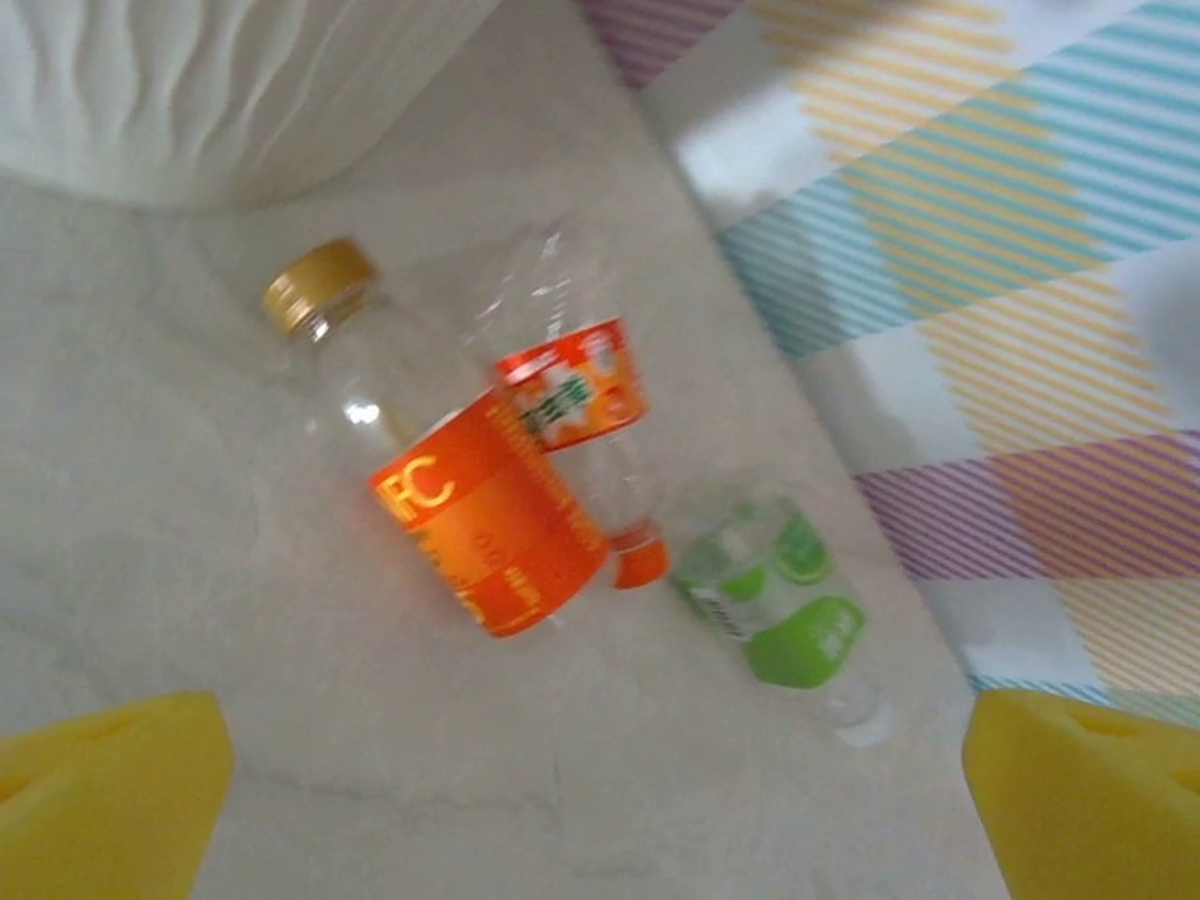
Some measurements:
Let me know the length of the green-labelled bottle at (779, 597).
1. 0.084 metres
2. 0.153 metres
3. 0.046 metres
4. 0.277 metres
=> 2. 0.153 metres
Which is farther from the spot the photo was taken from, the green-labelled bottle at (779, 597) or the bin at (207, 94)?
1. the bin
2. the green-labelled bottle
=> 2. the green-labelled bottle
Width across the green-labelled bottle at (779, 597), please.
1. 0.035 metres
2. 0.057 metres
3. 0.021 metres
=> 2. 0.057 metres
please estimate depth for the crumpled red-labelled bottle at (572, 394)
1. 0.174 metres
2. 0.286 metres
=> 2. 0.286 metres
Depth to the orange-labelled bottle at (484, 535), please.
1. 0.508 metres
2. 0.063 metres
3. 0.253 metres
4. 0.126 metres
=> 3. 0.253 metres
